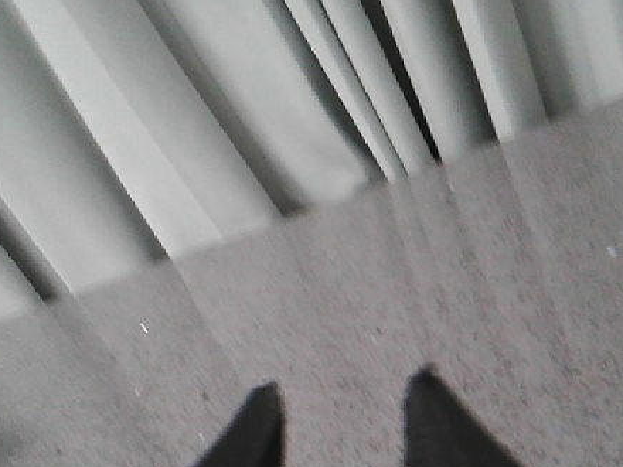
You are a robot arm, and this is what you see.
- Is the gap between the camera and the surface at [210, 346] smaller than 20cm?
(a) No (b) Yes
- a
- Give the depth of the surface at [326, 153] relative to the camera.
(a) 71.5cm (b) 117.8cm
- a
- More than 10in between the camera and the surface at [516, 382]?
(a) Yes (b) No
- a
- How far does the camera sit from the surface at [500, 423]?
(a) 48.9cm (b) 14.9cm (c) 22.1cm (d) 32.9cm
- d
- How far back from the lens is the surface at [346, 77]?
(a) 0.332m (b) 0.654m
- b
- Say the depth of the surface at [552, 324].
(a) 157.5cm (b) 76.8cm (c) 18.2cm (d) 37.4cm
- d
